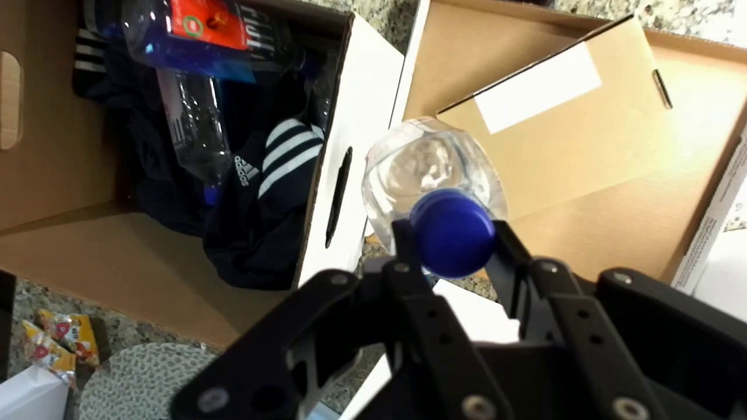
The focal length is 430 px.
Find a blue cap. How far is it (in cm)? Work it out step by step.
Pixel: (450, 219)
Endpoints: (442, 189), (467, 275)
Size in the image = √((467 − 442)² + (275 − 189)²) = 90 px
Real size ≈ 3.3 cm
Distance = focal length × real size / size in the image = 430 × 3.3 / 90 = 15.8 cm
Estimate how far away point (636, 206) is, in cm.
53.8
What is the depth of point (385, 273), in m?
0.125
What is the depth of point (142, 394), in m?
0.628
